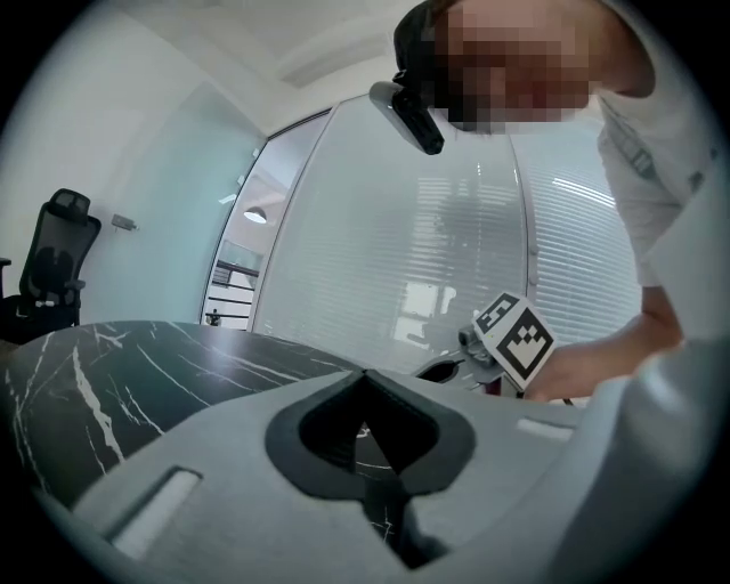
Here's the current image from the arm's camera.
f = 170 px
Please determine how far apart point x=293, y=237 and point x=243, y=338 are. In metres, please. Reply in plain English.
Point x=293, y=237 and point x=243, y=338 sit about 0.539 m from each other.
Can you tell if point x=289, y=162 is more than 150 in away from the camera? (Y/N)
N
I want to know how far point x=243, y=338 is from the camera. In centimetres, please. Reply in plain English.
Point x=243, y=338 sits 48.6 cm from the camera.
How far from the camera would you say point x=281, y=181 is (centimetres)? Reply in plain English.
Measured from the camera, point x=281, y=181 is 187.2 cm away.
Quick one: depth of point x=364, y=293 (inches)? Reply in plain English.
The camera is separated from point x=364, y=293 by 24.7 in.
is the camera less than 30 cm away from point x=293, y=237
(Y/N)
N
